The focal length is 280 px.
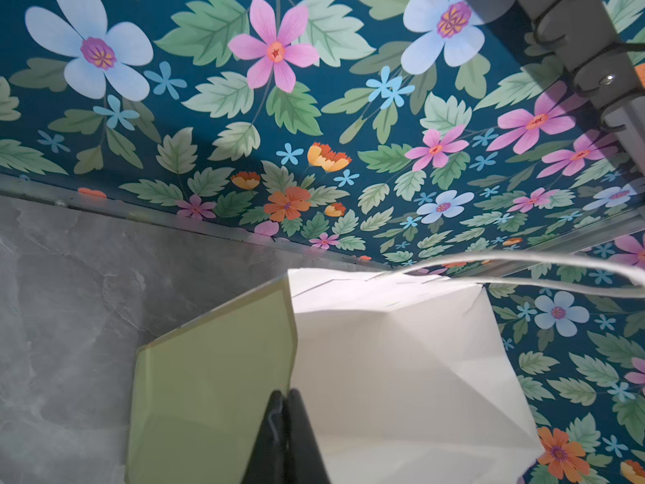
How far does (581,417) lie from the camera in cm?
62.6

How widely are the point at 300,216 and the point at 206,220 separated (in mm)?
151

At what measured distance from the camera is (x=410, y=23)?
0.818 feet

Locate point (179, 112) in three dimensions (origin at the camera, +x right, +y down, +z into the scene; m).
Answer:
(-0.148, -0.125, 0.273)

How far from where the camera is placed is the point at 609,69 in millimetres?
273

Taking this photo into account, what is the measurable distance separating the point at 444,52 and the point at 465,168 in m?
0.192

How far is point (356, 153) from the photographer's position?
37.1 centimetres

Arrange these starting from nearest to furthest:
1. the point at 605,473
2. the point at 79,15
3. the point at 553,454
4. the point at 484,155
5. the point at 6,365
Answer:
the point at 79,15
the point at 6,365
the point at 484,155
the point at 605,473
the point at 553,454

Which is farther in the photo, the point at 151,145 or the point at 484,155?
the point at 484,155

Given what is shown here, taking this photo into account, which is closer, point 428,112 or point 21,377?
point 21,377

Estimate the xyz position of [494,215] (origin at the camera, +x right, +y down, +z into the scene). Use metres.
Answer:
(0.314, -0.046, 0.564)

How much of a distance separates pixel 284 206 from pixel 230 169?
0.108 meters

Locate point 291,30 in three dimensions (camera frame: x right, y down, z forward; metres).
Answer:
(-0.027, -0.166, 0.235)

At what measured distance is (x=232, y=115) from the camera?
11.38 inches

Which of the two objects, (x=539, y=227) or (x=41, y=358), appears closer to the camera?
(x=41, y=358)

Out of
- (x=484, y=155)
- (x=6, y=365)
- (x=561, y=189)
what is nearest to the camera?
(x=6, y=365)

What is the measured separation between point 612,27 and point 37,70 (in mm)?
461

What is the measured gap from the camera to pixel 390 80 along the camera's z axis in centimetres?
29.2

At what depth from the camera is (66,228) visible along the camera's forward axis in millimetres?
291

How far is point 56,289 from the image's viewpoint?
264 millimetres

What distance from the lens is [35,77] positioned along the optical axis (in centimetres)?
21.5

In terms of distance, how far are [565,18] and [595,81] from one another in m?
0.086
